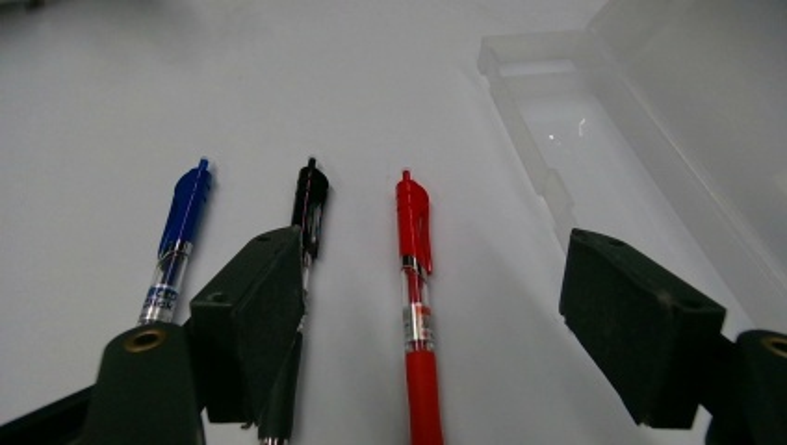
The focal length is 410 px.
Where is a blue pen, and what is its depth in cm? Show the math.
Pixel: (175, 243)
Edges: (162, 239), (191, 246)
Size in the image = √((191 − 162)² + (246 − 239)²) = 30 px
Physical size ≈ 1.3 cm
Depth = focal length × physical size ÷ size in the image = 410 × 1.3 ÷ 30 = 17.8 cm
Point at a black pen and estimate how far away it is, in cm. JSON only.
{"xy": [309, 210], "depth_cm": 19.3}
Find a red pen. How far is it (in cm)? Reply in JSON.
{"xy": [414, 306], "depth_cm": 16.4}
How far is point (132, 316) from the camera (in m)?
0.169
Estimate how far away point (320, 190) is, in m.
0.202
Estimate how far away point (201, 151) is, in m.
0.224
